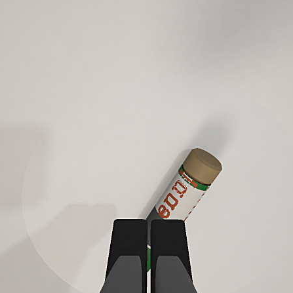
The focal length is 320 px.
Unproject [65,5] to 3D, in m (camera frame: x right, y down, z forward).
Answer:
(-0.024, -0.042, 0.096)

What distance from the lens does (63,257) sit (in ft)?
0.50

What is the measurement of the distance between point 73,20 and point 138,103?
3.8cm

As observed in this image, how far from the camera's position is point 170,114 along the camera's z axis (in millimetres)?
123

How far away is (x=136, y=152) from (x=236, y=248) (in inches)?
2.78

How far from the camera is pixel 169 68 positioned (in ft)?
0.38

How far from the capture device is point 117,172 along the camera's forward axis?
5.26 inches

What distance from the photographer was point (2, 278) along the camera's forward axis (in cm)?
14.8

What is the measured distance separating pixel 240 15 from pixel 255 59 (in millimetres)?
17

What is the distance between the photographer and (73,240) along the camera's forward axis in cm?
14.8

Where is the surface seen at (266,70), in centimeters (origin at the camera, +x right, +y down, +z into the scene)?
(4.2, -2.7, 11.3)

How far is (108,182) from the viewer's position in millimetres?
135

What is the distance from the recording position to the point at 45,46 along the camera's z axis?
10.3 centimetres

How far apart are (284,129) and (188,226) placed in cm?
6.0

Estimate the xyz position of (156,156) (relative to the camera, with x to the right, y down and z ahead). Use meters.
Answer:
(0.004, 0.004, 0.131)

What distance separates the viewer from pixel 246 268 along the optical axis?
0.522 ft

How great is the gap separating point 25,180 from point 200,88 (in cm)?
8.1
